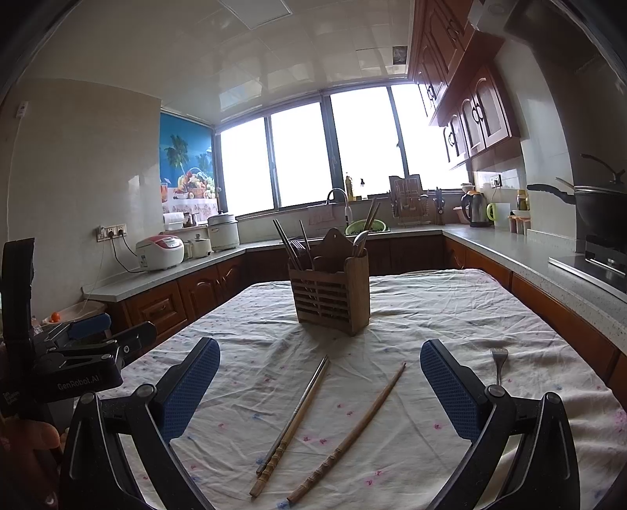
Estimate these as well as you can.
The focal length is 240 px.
Question: Camera-wise, the surface at (466, 443) or the surface at (359, 210), which is closer? Answer in a sentence.
Answer: I'd say the surface at (466, 443).

Question: Which is the closer of the two, the surface at (301, 132) or the surface at (474, 177)? Tell me briefly.
Answer: The surface at (474, 177), I think.

Question: How far does the surface at (422, 135) lie from the point of view of this shot? Answer in a sentence.
Answer: That's 1.89 m.

Question: Report the point-to-point distance between the surface at (301, 132) and the surface at (422, 135). Tell me briefly.
Answer: 1.21 m or so.

Question: Find the distance between the surface at (404, 134) and the camera. Answer in a sentence.
Answer: It's about 1.94 m away.

Question: Camera distance of the surface at (443, 174)? Tell me briefly.
Answer: About 1.90 m.

